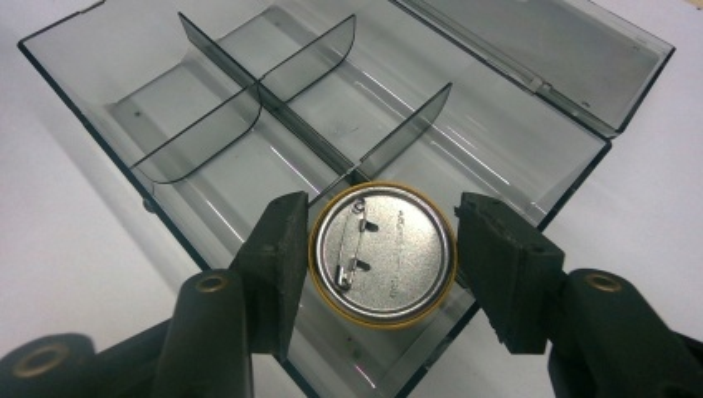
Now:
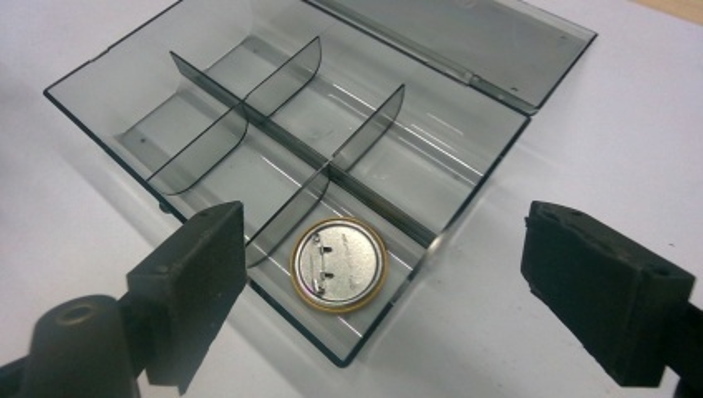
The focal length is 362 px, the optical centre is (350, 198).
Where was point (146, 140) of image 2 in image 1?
[142, 114]
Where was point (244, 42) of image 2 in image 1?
[266, 12]
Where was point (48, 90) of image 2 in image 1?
[24, 42]
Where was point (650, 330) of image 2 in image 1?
on the gripper
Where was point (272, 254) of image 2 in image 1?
hidden
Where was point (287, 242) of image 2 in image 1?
hidden
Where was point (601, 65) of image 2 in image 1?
[676, 85]
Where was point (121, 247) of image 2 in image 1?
[98, 239]
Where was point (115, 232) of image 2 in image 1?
[93, 220]
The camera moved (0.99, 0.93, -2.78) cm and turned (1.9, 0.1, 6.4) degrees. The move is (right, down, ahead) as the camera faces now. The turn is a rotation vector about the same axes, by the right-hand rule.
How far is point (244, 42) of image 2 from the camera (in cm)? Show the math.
Same point in image 1: (266, 12)
Lens distortion: small
Without the rotation = (266, 12) rotated by (-1.9, -0.1, -6.4) degrees = (247, 37)
Shift in y = 37 - 42 = -5 px, too small to triangulate
Depth ≈ 23.6 cm
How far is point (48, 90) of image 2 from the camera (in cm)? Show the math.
Same point in image 1: (24, 42)
Lens distortion: small
Without the rotation = (24, 42) rotated by (-1.9, -0.1, -6.4) degrees = (12, 92)
Shift in x = 12 - 48 = -36 px
Pixels from centre = 12 - 350 = -338 px
Depth = (focal length * move right - pixels from centre * move ahead) / shift = (362 * 0.99 - (-338) * (-2.78)) / (-36) = (358.38 - 939.64) / (-36) = -581.26 / (-36) = 16.1 cm
